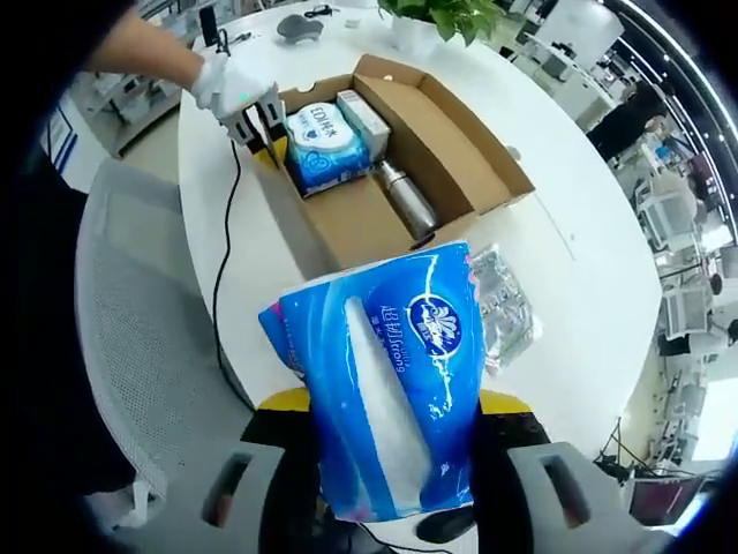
what is distance of the spot at pixel <343, 186> to the camera
(Unit: centimeters) -> roughly 30.6 centimeters
Measure how far the spot at pixel <343, 186> and the spot at pixel <375, 169> are from each other. (Unit: centimeters) -> roughly 5.6 centimeters
In this picture, how far from the camera is the spot at pixel <374, 292>? (Unit: centimeters) -> roughly 8.1 centimeters
Which is farther from the spot the photo was taken from, the spot at pixel <403, 197> or the spot at pixel <525, 209>? -> the spot at pixel <525, 209>
Which is closer to the camera if you compare the spot at pixel <375, 169> and the spot at pixel <378, 339>? -> the spot at pixel <378, 339>
